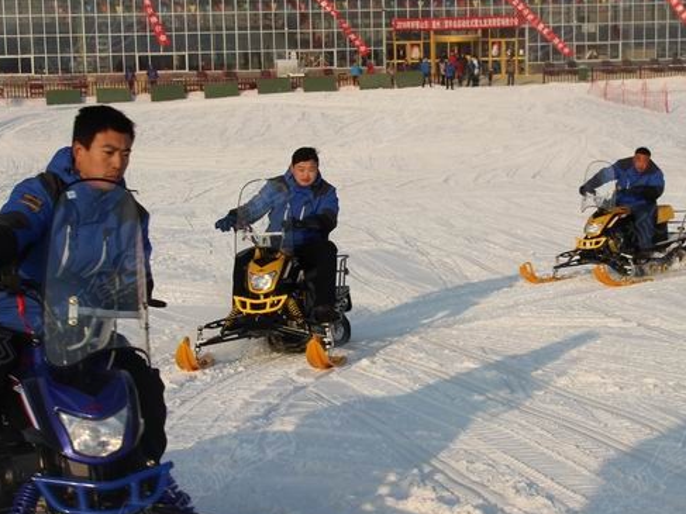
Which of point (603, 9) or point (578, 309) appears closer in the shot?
point (578, 309)

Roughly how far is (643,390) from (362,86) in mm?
37093

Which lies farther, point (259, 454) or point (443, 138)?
point (443, 138)

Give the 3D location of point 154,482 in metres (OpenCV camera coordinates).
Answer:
(-0.67, 0.80, 4.19)

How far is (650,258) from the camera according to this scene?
13.3m

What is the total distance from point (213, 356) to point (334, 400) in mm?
1735

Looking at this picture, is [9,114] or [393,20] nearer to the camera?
[9,114]

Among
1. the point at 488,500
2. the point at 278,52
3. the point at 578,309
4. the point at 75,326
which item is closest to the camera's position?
the point at 75,326

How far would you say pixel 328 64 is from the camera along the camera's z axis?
180 feet

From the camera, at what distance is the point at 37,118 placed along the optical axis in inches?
1357

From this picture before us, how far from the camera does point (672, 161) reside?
1034 inches

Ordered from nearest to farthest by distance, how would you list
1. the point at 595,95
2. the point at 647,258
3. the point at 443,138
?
the point at 647,258
the point at 443,138
the point at 595,95

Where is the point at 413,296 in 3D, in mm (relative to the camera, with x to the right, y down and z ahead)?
(718, 402, 11900)

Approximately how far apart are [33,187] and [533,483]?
2.88 meters

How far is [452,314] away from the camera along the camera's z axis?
10.8m

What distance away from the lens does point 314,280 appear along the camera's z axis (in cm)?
914

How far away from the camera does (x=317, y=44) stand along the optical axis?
54.7m

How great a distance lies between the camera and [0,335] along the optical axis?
440 centimetres

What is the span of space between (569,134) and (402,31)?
26.5 meters

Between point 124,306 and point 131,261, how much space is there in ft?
0.57

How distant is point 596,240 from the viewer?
12878 mm

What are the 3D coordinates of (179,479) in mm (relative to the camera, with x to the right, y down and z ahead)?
(-817, 1113, 5881)

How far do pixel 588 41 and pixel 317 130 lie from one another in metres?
27.9
